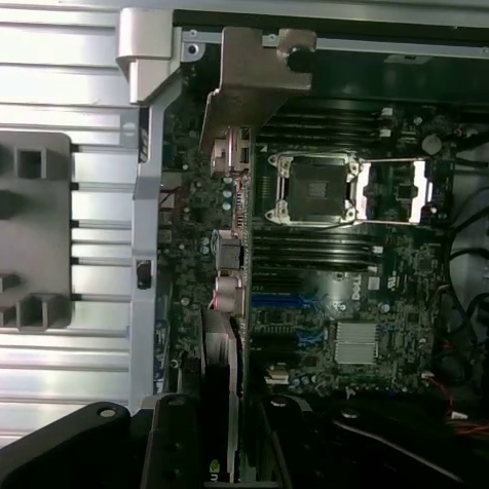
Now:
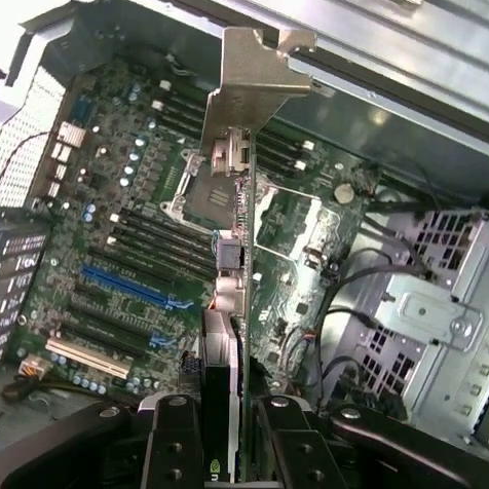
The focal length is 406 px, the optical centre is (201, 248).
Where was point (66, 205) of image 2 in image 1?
[182, 247]
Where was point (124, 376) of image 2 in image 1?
[286, 381]
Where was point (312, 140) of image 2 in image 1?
[389, 105]
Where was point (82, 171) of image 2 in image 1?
[186, 209]
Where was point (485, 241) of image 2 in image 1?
out of view
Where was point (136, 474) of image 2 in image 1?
on the gripper
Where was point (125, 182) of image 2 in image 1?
[228, 206]
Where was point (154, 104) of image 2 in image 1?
hidden
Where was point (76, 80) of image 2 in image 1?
hidden
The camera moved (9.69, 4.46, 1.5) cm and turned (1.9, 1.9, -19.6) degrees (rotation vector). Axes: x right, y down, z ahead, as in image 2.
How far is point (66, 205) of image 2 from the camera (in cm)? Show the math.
Match in image 1: (182, 247)
Lens distortion: small
Without the rotation = (182, 247) rotated by (-1.9, -1.9, 19.6) degrees = (168, 252)
Disparity in x = 168 - 66 = 102 px
Pixels from centre = 168 - 201 = -33 px
Depth = (focal length * move right - pixels from centre * move ahead) / disparity = (406 * 9.69 - (-33) * 1.5) / 102 = (3934.14 - (-49.5)) / 102 = 3983.64 / 102 = 39.1 cm
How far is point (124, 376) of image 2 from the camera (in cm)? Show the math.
Match in image 1: (286, 381)
Lens distortion: small
Without the rotation = (286, 381) rotated by (-1.9, -1.9, 19.6) degrees = (221, 414)
Disparity in x = 221 - 124 = 97 px
Pixels from centre = 221 - 201 = 20 px
Depth = (focal length * move right - pixels from centre * move ahead) / disparity = (406 * 9.69 - 20 * 1.5) / 97 = (3934.14 - 30) / 97 = 3904.14 / 97 = 40.2 cm
